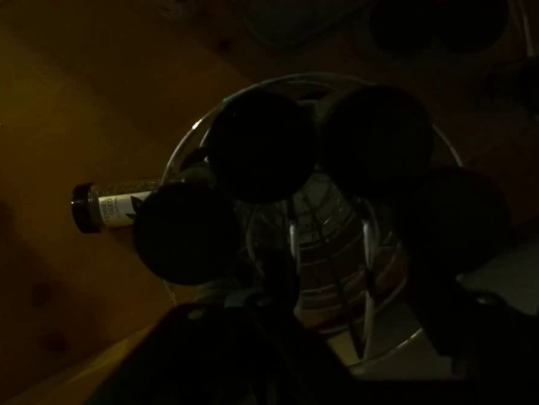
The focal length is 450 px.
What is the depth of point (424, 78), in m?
0.40
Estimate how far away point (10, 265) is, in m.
0.44
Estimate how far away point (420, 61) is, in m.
0.39
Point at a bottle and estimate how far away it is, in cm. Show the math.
Pixel: (104, 204)
Endpoints: (114, 184), (116, 227)
Apparent span = √((116 - 114)² + (227 - 184)²) = 43 px
Real span ≈ 3.7 cm
Distance from the camera = focal length × real span / apparent span = 450 × 3.7 / 43 = 38.7 cm
